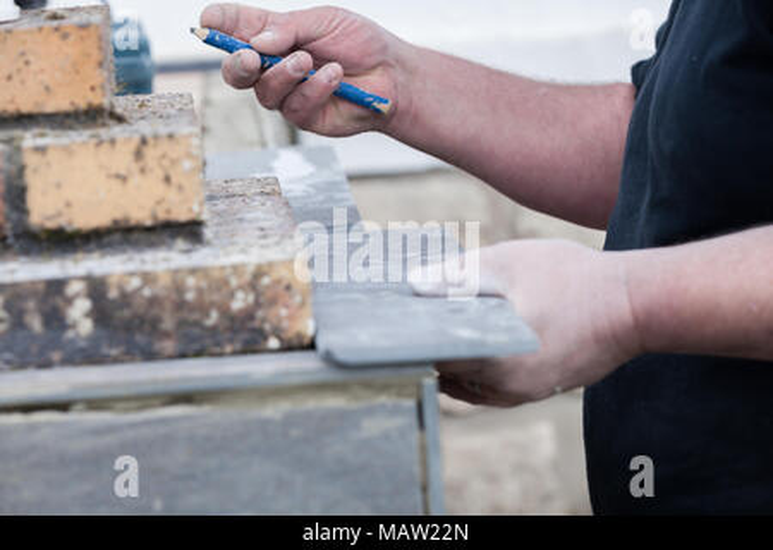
[INFO] the blue pencil at pixel (273,61) real-world length: 165 mm
[INFO] the blue pencil at pixel (273,61) physical width: 11 mm
